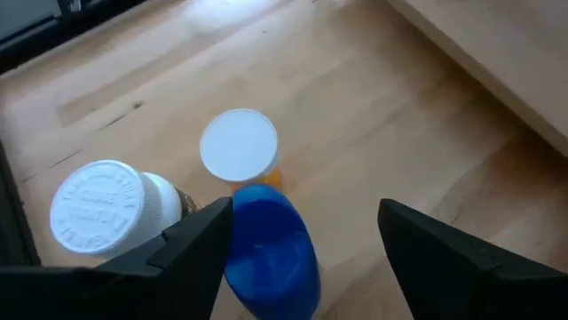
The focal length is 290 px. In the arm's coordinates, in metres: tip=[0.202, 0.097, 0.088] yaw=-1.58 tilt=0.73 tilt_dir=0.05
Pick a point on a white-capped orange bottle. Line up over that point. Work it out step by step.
White-capped orange bottle: pixel (240, 147)
Going straight down, the gripper lands at: (308, 243)
Error right in the picture ~ -0.038 m
Error up in the picture ~ 0.046 m
Picture right, in the arm's axes = (cos(yaw), sin(yaw)) = (cos(-1.58), sin(-1.58)) = (-0.009, -1.000)
Picture up, in the arm's axes = (-sin(yaw), cos(yaw)) = (1.000, -0.009)
Move = error right * picture right + error up * picture up = -0.038 * (-0.009, -1.000) + 0.046 * (1.000, -0.009) = (0.046, 0.038) m
Target = tip + move = (0.202, 0.097) + (0.046, 0.038) = (0.248, 0.135) m
Distance to move = sqrt(0.046**2 + 0.038**2) = 0.060 m
Lined up already (within 0.02 m)? 0.060 >= 0.02, so no
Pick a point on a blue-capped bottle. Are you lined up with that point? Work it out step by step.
Blue-capped bottle: pixel (271, 253)
Going straight down, the gripper lands at: (308, 243)
Error right in the picture ~ -0.016 m
Error up in the picture ~ -0.015 m
Picture right, in the arm's axes = (cos(yaw), sin(yaw)) = (cos(-1.58), sin(-1.58)) = (-0.009, -1.000)
Picture up, in the arm's axes = (-sin(yaw), cos(yaw)) = (1.000, -0.009)
Move = error right * picture right + error up * picture up = -0.016 * (-0.009, -1.000) + (-0.015) * (1.000, -0.009) = (-0.015, 0.016) m
Target = tip + move = (0.202, 0.097) + (-0.015, 0.016) = (0.187, 0.113) m
Distance to move = sqrt((-0.015)**2 + 0.016**2) = 0.022 m
Lined up (within 0.02 m)? 0.022 >= 0.02, so no
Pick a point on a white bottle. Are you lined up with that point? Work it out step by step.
White bottle: pixel (102, 205)
Going straight down, the gripper lands at: (308, 243)
Error right in the picture ~ -0.092 m
Error up in the picture ~ 0.006 m
Picture right, in the arm's axes = (cos(yaw), sin(yaw)) = (cos(-1.58), sin(-1.58)) = (-0.009, -1.000)
Picture up, in the arm's axes = (-sin(yaw), cos(yaw)) = (1.000, -0.009)
Move = error right * picture right + error up * picture up = -0.092 * (-0.009, -1.000) + 0.006 * (1.000, -0.009) = (0.007, 0.092) m
Target = tip + move = (0.202, 0.097) + (0.007, 0.092) = (0.209, 0.189) m
Distance to move = sqrt(0.007**2 + 0.092**2) = 0.092 m
Lined up (within 0.02 m)? 0.092 >= 0.02, so no
